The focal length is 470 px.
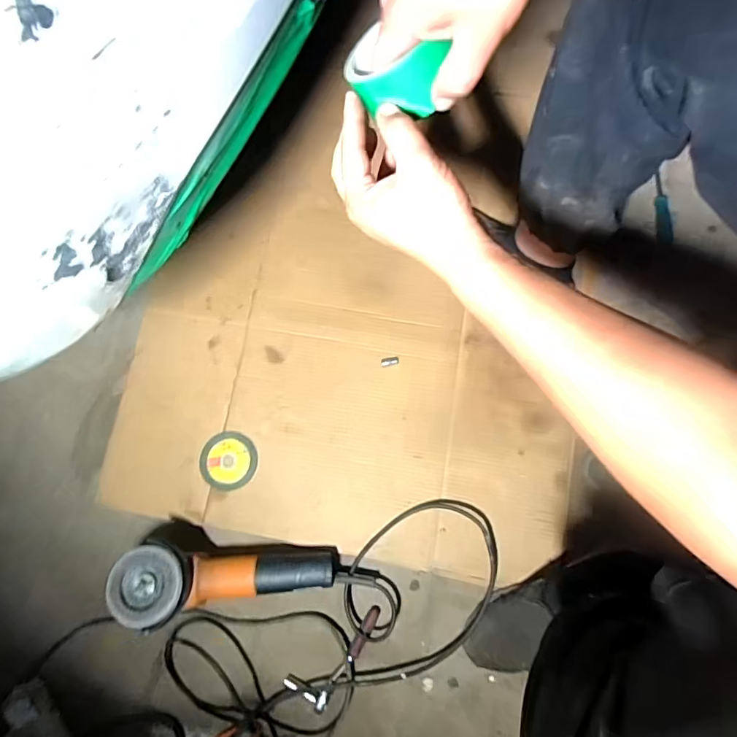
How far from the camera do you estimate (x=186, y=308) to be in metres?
0.761

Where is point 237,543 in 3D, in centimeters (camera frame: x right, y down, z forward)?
(-19.4, 25.9, 70.3)

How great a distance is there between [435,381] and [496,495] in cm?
19.1

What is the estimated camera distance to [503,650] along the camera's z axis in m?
0.631

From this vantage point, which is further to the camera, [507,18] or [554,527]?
[554,527]

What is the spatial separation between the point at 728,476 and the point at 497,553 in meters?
0.470

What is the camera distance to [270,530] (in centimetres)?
69.4

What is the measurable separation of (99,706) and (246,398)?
461 millimetres

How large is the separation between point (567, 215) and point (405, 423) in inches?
14.31

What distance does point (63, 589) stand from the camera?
2.248ft

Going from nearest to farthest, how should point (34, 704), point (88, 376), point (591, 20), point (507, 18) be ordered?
point (507, 18), point (591, 20), point (34, 704), point (88, 376)

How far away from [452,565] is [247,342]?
0.457 metres

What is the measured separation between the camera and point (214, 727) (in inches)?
24.60

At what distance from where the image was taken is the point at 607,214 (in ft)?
1.648

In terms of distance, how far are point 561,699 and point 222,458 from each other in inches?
21.81

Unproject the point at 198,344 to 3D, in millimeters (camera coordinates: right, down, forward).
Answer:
(-270, -38, 753)

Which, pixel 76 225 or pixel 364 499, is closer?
pixel 76 225

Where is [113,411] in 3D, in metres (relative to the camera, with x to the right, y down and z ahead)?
(-0.403, 0.068, 0.750)

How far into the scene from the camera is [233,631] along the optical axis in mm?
664

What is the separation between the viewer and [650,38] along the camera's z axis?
1.060 ft

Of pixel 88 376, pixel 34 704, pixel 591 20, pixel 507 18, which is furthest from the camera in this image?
pixel 88 376

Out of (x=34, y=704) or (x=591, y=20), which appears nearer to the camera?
(x=591, y=20)

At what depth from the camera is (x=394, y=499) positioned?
70.1 centimetres
